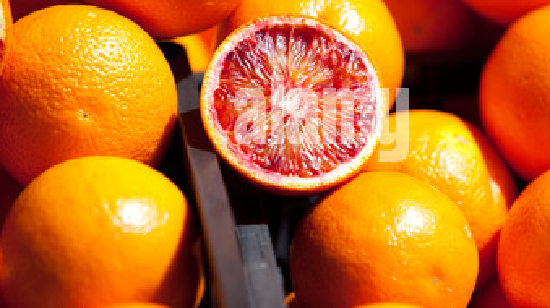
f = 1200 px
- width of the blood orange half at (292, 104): 0.07 m.
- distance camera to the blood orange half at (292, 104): 0.47 m.
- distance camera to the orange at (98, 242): 0.41 m.
